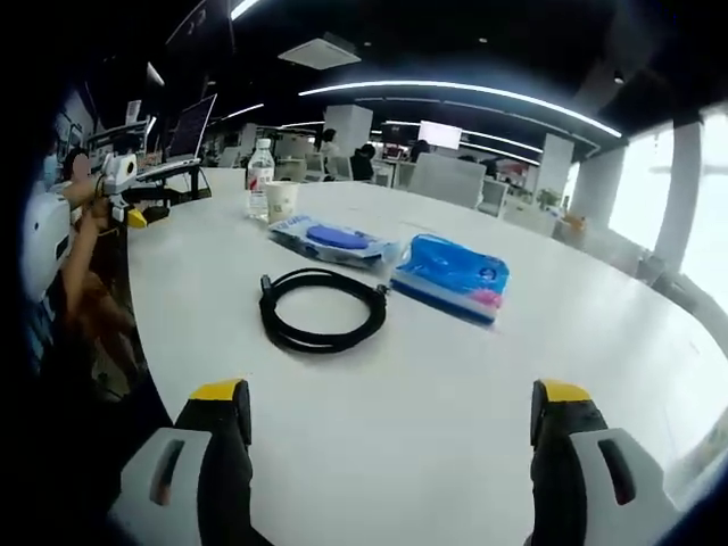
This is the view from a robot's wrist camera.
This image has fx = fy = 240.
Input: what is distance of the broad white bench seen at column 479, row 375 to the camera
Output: 18.5 cm
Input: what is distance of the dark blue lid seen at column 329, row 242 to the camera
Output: 35.1 cm
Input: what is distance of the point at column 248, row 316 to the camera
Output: 20.3 cm
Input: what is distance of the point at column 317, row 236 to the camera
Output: 36.1 cm
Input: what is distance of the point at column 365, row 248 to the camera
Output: 37.2 cm
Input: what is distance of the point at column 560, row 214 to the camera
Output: 275.8 cm
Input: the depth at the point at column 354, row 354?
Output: 19.1 cm
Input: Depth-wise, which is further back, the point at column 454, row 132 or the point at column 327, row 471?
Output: The point at column 454, row 132
